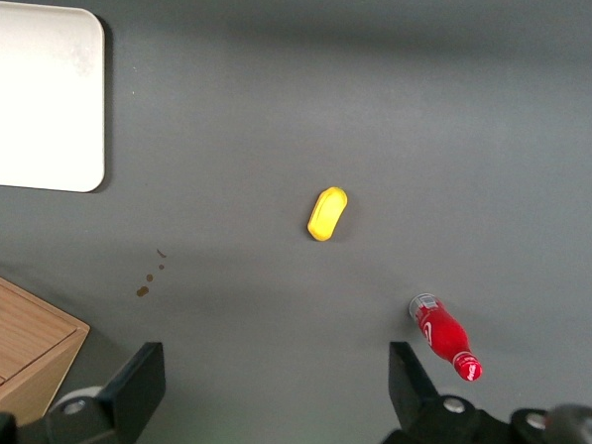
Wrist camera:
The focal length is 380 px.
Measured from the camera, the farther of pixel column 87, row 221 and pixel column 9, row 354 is pixel column 87, row 221.
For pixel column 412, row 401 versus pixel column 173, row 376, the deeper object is pixel column 173, row 376.
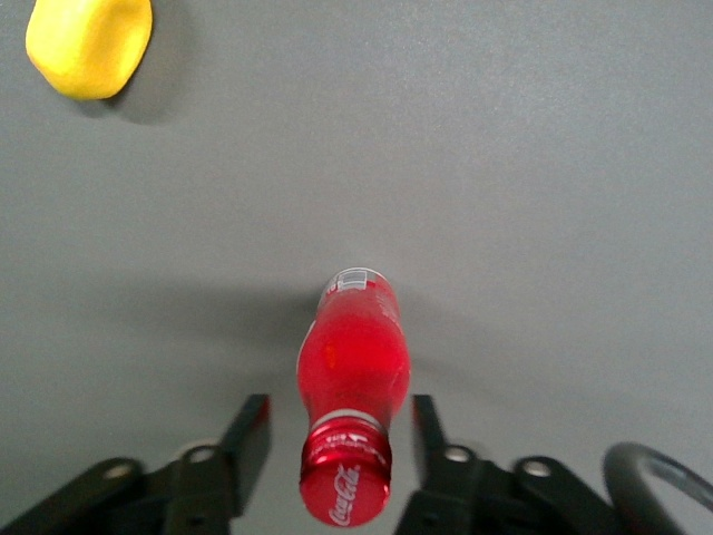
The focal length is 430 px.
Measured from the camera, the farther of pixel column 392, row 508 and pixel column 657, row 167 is pixel column 392, row 508.
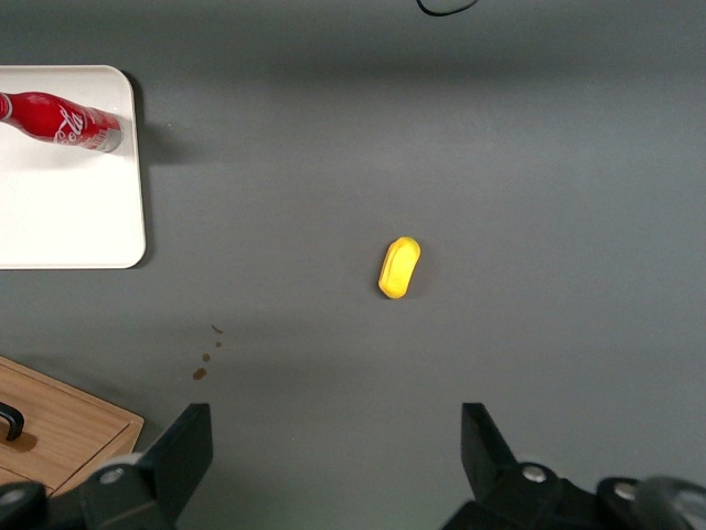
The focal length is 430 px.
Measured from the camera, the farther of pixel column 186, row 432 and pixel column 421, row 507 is pixel column 421, row 507.
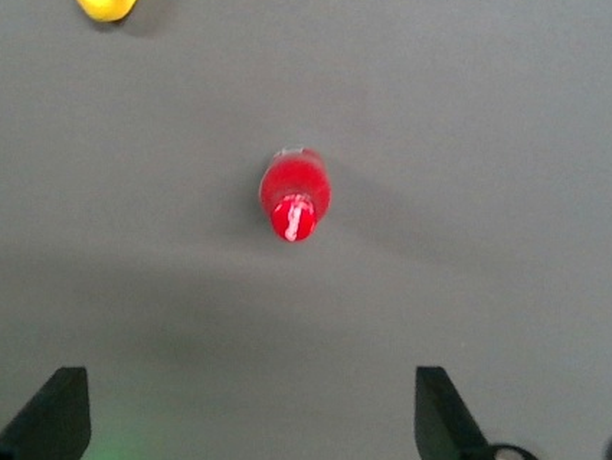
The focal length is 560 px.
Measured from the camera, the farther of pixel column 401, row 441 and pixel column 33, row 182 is pixel column 401, row 441.
